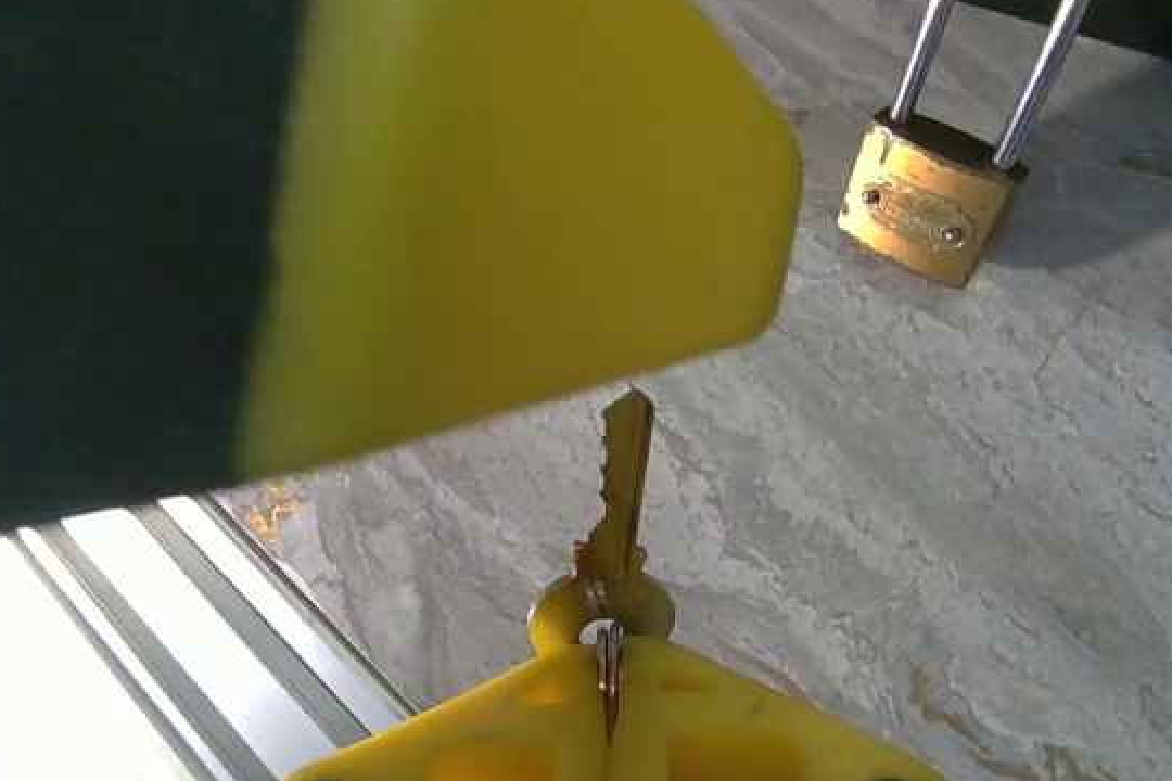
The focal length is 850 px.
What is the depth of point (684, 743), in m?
0.071
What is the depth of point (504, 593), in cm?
20.4
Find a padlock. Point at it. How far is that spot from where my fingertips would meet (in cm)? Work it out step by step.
Where the fingertips would meet: at (609, 688), depth ≈ 9.3 cm
Padlock: at (927, 198), depth ≈ 16.0 cm
Ahead = object depth − fingertip depth = 16.0 − 9.3 = 6.7 cm
Right of the fingertips ≈ 6.1 cm
Down from the fingertips ≈ -6.7 cm
Straight-line distance = √(ahead² + right² + down²) = √(6.7² + 6.1² + (-6.7)²) = 11.3 cm
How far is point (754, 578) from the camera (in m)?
0.183
